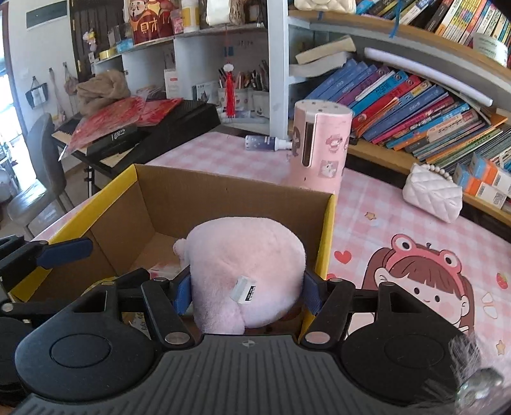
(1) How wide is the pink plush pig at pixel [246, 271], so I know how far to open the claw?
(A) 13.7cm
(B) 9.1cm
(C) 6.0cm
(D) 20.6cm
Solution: (C) 6.0cm
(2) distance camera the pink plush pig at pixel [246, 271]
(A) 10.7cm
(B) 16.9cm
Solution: (A) 10.7cm
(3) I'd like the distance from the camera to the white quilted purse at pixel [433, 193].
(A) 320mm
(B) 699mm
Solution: (A) 320mm
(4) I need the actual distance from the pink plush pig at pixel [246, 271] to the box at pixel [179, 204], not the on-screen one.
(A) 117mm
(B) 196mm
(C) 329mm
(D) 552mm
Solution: (B) 196mm
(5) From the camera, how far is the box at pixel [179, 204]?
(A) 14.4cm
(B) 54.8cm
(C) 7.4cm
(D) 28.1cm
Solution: (D) 28.1cm
